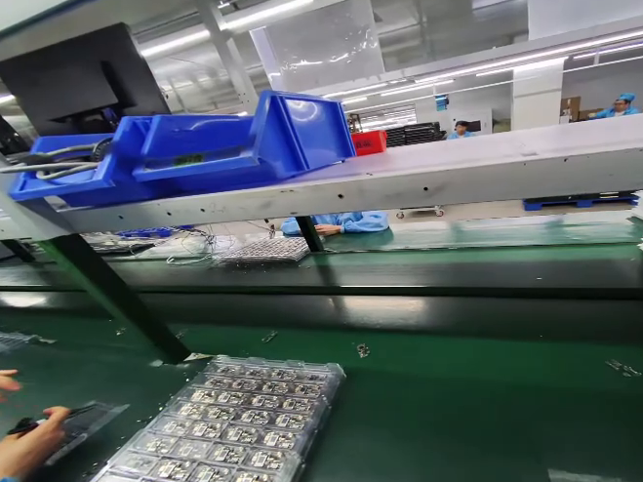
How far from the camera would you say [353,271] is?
111.4 centimetres

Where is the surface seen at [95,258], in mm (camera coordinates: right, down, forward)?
(-397, 47, 672)

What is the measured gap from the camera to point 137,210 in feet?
1.807

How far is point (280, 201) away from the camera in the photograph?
1.384 ft

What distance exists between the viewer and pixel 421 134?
294.8 centimetres

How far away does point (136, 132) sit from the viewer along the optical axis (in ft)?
1.701

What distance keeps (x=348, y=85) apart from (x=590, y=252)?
980 millimetres

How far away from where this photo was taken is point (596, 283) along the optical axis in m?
0.705

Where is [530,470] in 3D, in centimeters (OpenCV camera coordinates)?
(43.3, 64.6, 52.9)

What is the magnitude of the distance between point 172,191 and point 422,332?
58.5 centimetres

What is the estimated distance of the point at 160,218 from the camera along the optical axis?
0.536 metres

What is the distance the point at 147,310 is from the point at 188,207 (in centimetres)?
36.6

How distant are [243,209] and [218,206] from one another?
0.122ft

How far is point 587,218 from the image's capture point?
1.123 m

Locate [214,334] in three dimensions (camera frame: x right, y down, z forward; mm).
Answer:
(-268, 322, 864)

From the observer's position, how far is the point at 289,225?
1659 mm

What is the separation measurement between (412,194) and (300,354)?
1.806ft
